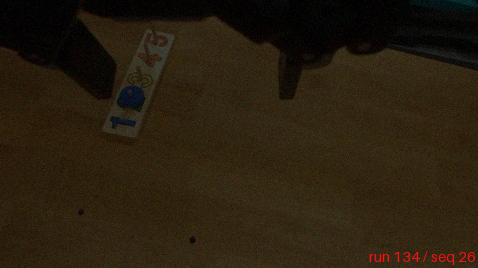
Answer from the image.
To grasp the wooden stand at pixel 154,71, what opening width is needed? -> ~0.057 m
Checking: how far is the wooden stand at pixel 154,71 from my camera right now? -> ~0.537 m
